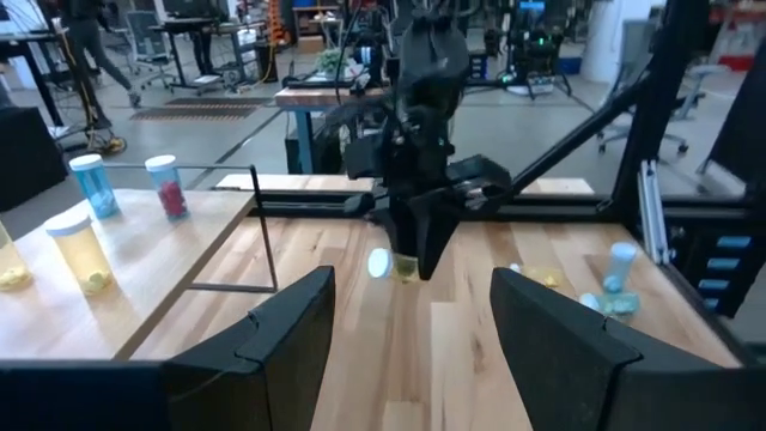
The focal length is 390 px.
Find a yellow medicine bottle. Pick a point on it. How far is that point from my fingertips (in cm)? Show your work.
Where the fingertips would meet: at (421, 286), depth ≈ 11.0 cm
Yellow medicine bottle: at (70, 229), depth ≈ 26.7 cm
Ahead = object depth − fingertip depth = 26.7 − 11.0 = 15.7 cm
Right of the fingertips ≈ -23.0 cm
Down from the fingertips ≈ -1.2 cm
Distance = √(ahead² + right² + down²) = √(15.7² + (-23.0)² + (-1.2)²) = 27.9 cm
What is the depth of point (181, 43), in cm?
486.9
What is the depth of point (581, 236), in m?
0.606
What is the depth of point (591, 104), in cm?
414.7
